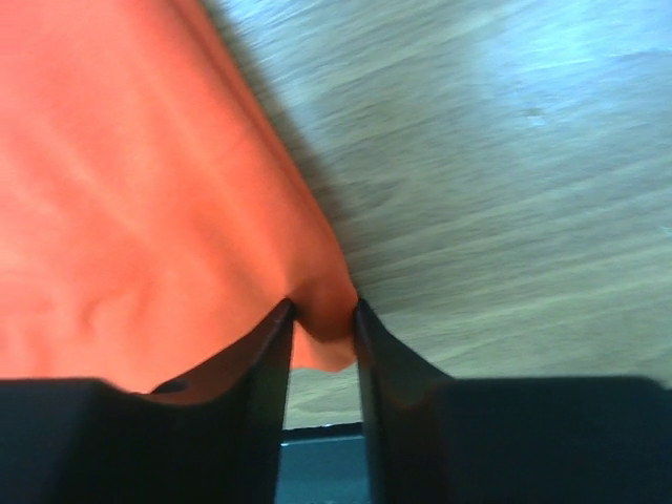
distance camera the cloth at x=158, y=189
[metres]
I'd say 0.123 metres.
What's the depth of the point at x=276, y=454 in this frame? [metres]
0.104 metres or so.
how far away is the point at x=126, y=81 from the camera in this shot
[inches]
The depth is 4.2 inches.
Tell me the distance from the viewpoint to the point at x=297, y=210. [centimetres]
Roughly 12.0 centimetres.
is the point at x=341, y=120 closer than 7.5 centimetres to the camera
Nope.
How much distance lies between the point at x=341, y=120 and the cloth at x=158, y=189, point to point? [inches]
Approximately 2.3 inches.
